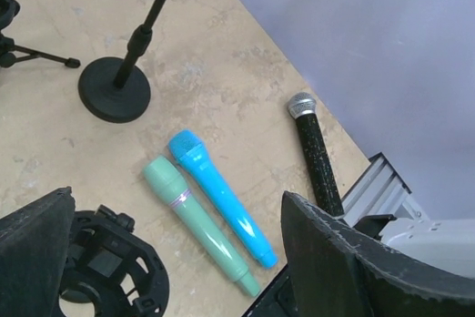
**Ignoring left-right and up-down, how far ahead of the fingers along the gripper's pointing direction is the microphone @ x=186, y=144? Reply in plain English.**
Measured along the approach axis, the fingertips are short of the microphone @ x=186, y=144 by 28.6 centimeters.

